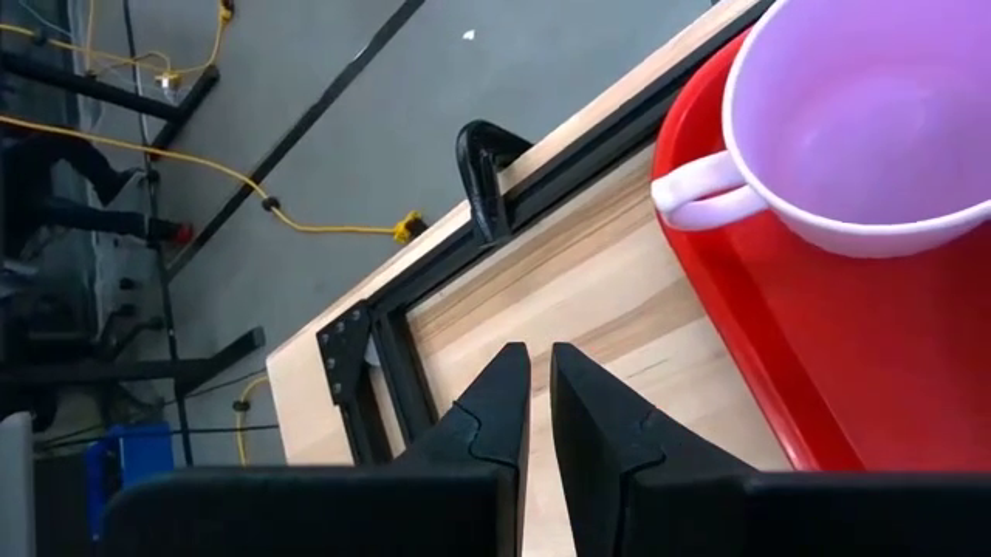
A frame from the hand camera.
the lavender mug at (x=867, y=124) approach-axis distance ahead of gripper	4.8 inches.
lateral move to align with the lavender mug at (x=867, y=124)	Right by 5.7 inches.
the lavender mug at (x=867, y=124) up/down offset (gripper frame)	Up by 1.9 inches.
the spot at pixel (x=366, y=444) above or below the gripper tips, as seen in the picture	Below.
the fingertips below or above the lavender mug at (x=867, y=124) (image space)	Below.
